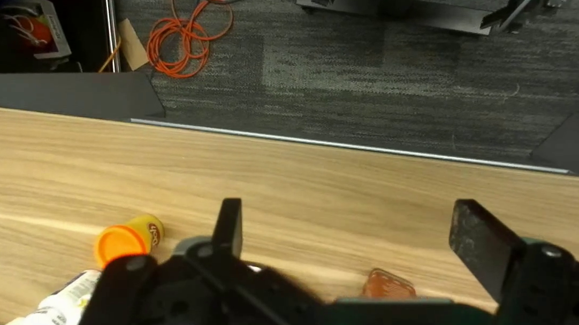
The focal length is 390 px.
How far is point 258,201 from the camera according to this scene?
38.6 cm

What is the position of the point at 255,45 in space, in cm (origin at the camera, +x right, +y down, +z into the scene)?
(-12.1, -41.7, 138.6)

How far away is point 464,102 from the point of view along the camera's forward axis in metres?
1.299

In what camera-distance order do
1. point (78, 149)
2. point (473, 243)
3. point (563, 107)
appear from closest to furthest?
1. point (473, 243)
2. point (78, 149)
3. point (563, 107)

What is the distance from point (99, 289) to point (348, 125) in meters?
1.323

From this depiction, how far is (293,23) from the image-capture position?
1.344 m

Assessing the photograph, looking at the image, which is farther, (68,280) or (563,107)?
(563,107)

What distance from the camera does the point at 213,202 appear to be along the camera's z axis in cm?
39.5

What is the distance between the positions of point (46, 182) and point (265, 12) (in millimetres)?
1091

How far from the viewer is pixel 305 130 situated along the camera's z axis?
1.420 meters

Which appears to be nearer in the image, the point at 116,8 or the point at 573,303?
the point at 573,303

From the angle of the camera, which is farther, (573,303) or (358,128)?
(358,128)

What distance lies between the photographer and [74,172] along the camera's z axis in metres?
0.417

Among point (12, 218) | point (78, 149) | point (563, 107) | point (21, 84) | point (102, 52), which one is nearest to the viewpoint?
point (78, 149)

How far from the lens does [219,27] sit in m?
1.397

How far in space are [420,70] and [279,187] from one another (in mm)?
1071

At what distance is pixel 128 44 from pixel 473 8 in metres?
1.204

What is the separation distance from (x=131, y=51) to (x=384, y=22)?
3.041 feet

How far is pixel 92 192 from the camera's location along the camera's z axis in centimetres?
41.9

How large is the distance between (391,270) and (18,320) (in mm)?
450

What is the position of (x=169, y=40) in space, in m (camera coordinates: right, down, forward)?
(-0.445, -0.455, 1.440)

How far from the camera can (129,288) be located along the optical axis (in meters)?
0.096

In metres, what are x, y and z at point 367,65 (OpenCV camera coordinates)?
(0.261, -0.327, 1.328)
